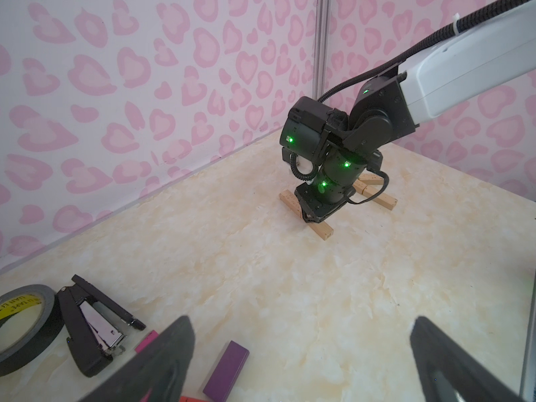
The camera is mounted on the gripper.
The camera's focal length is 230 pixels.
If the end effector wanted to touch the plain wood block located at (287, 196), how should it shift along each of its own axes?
Left 33 mm, down 140 mm, forward 405 mm
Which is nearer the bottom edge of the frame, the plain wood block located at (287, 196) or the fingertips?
The fingertips
